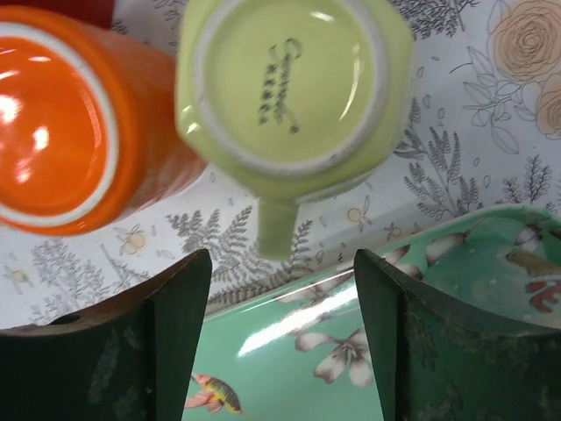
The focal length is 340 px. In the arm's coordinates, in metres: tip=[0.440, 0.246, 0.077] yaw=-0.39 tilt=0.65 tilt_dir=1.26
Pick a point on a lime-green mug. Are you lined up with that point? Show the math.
Lime-green mug: pixel (294, 88)
Going straight down, the gripper lands at: (287, 223)
Error right in the picture: about 0.009 m
Error up in the picture: about 0.063 m
Picture right, in the arm's axes = (cos(yaw), sin(yaw)) = (cos(-0.39), sin(-0.39)) = (0.925, -0.380)
Picture up, in the arm's axes = (-sin(yaw), cos(yaw)) = (0.380, 0.925)
Move = error right * picture right + error up * picture up = 0.009 * (0.925, -0.380) + 0.063 * (0.380, 0.925) = (0.032, 0.055) m
New position = tip + move = (0.440, 0.246) + (0.032, 0.055) = (0.472, 0.301) m
Distance to move = sqrt(0.032^2 + 0.055^2) = 0.064 m
Lined up (within 0.02 m)? 0.064 >= 0.02, so no
